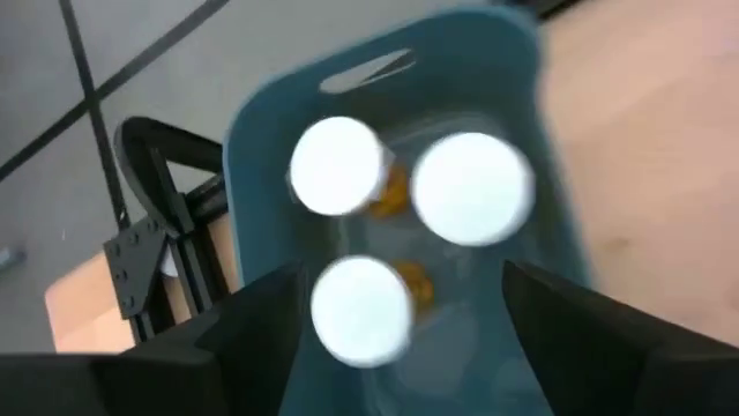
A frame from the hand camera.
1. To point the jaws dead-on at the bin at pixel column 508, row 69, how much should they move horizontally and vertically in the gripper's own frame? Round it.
2 inches to the right, then 2 inches up
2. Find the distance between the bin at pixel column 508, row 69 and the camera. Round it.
Approximately 6 inches
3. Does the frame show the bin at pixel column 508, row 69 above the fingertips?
Yes
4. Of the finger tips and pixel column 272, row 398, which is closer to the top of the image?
The finger tips
